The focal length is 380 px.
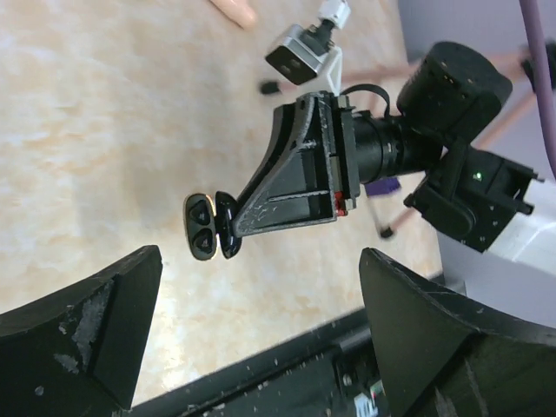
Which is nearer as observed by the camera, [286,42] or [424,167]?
[286,42]

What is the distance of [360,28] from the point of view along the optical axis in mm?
684

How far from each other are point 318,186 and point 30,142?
0.268m

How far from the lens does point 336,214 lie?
0.975ft

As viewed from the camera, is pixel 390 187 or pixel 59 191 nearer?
pixel 59 191

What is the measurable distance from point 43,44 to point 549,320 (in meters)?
0.880

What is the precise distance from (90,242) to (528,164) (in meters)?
0.719

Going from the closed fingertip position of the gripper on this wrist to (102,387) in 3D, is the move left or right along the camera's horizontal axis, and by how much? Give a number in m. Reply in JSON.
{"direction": "left", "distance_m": 0.037}

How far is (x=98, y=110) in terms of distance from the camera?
1.239 feet

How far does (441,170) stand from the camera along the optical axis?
32.1 centimetres

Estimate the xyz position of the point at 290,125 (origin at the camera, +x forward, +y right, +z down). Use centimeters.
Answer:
(32.3, 1.0, -7.1)

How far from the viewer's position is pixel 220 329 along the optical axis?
440mm

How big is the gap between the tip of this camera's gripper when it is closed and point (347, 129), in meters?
0.177

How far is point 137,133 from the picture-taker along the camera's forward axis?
0.401 m

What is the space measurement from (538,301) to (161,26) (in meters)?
0.779

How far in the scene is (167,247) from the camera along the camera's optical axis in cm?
41.0

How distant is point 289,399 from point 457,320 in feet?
1.539

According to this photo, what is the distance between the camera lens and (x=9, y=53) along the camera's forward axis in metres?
0.331

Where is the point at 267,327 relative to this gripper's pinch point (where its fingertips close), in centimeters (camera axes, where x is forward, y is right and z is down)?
(33.4, -0.6, 13.4)

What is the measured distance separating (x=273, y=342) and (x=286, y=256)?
11.3 centimetres

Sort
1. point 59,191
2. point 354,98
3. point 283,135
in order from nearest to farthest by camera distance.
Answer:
point 283,135, point 59,191, point 354,98

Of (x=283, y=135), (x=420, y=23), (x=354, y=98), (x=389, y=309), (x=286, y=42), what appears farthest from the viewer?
(x=420, y=23)

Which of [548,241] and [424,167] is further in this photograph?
[424,167]

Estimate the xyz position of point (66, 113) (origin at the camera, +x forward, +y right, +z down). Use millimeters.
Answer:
(357, -209, -94)

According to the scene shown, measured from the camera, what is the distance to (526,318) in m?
0.733

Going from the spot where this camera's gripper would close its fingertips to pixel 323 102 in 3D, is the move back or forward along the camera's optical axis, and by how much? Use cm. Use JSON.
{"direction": "forward", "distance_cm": 13.7}

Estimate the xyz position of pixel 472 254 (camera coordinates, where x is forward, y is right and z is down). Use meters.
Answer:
(0.789, 0.397, 0.094)
